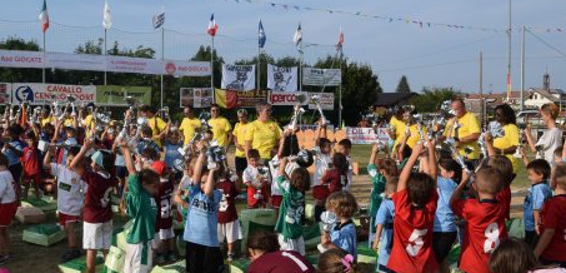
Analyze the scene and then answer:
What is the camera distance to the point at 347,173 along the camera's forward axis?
30.7 feet

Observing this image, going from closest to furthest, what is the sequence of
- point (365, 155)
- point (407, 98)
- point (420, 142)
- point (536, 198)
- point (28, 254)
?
point (420, 142), point (536, 198), point (28, 254), point (365, 155), point (407, 98)

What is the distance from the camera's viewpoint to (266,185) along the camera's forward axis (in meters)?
10.4

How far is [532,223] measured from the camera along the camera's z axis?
694cm

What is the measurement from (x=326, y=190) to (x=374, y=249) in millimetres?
1169

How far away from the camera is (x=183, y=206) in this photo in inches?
279

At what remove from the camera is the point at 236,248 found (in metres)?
8.64

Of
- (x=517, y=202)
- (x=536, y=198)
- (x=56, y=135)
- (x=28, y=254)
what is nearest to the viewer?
(x=536, y=198)

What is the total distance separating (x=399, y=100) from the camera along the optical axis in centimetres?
7222

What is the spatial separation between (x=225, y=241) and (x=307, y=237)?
1300 mm

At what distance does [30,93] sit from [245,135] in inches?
813

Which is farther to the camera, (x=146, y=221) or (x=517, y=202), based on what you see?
(x=517, y=202)

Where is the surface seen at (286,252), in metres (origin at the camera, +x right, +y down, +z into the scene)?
(0.03, 0.84, 4.30)

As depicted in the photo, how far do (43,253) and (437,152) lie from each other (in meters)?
5.61

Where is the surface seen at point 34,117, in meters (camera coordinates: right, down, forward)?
(-6.75, -0.53, 15.87)

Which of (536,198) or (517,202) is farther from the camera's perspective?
(517,202)

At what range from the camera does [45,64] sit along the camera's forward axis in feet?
93.3

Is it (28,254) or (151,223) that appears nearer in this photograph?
(151,223)

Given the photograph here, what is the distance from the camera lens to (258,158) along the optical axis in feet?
33.4

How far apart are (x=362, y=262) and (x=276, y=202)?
6.48 ft

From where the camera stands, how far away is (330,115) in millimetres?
43096

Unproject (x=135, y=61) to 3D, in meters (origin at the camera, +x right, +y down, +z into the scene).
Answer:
(-7.63, -3.85, 30.60)

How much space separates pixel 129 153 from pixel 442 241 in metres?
3.30
